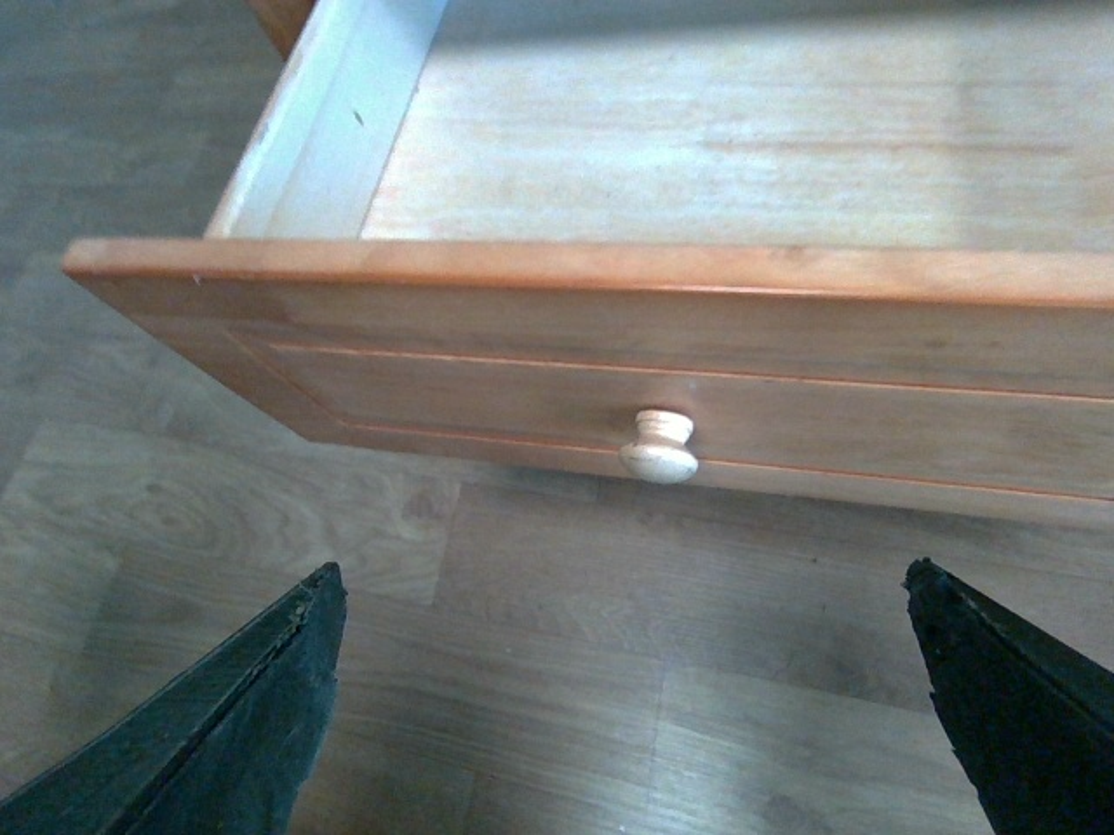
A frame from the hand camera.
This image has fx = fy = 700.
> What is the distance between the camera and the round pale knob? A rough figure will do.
Estimated at 8 inches.
